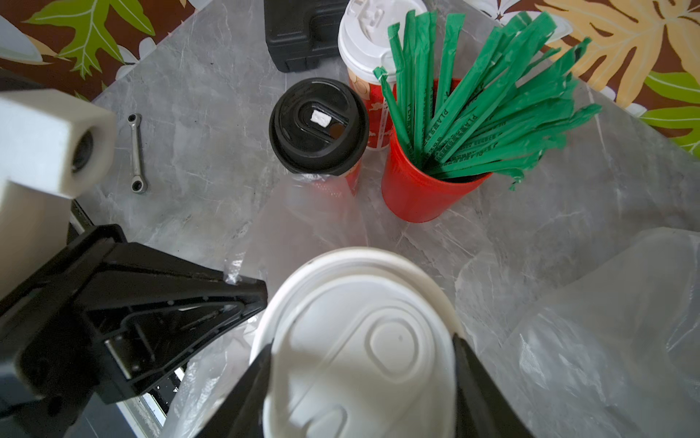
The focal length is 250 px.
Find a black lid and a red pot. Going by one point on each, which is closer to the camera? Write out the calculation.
Black lid: at (318, 125), depth ≈ 20.6 cm
Red pot: at (421, 189), depth ≈ 24.7 cm
Comparison: 20.6 < 24.7
Closer: black lid
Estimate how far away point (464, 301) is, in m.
0.341
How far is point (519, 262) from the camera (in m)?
0.348
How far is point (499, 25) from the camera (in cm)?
43.6
